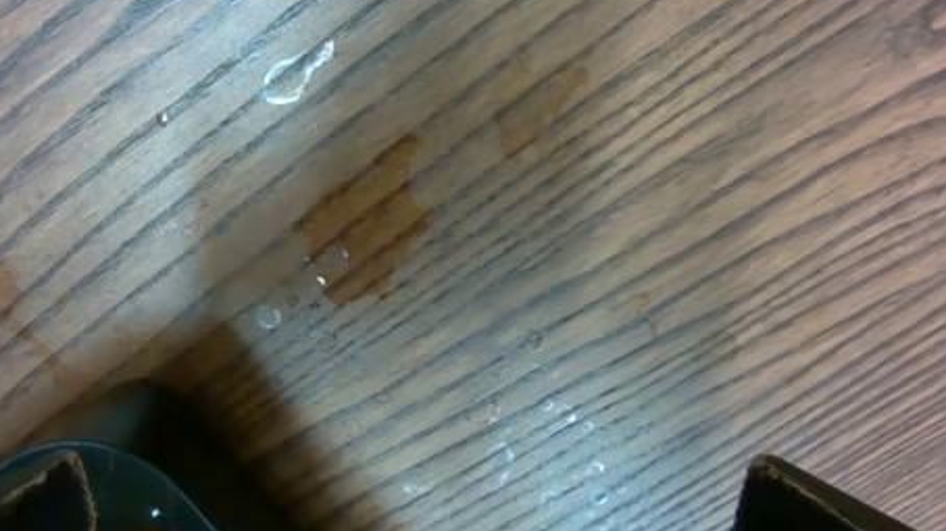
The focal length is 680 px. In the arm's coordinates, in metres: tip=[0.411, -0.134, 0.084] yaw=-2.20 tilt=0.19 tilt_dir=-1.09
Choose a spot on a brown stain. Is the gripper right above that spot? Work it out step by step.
Brown stain: pixel (365, 228)
Where the gripper would land: (383, 290)
Gap right in the image ≈ -0.004 m
Gap up in the image ≈ 0.017 m
Image right, in the arm's axes = (cos(yaw), sin(yaw)) = (cos(-2.20), sin(-2.20)) = (-0.589, -0.808)
Image up, in the arm's axes = (-sin(yaw), cos(yaw)) = (0.808, -0.589)
Move = gap right × image right + gap up × image up = -0.004 × (-0.589, -0.808) + 0.017 × (0.808, -0.589) = (0.016, -0.007) m
New position = tip + move = (0.411, -0.134) + (0.016, -0.007) = (0.427, -0.141) m
Distance to move = √(0.016² + (-0.007)²) = 0.017 m
Lined up (within 0.02 m)? 0.017 < 0.02, so yes
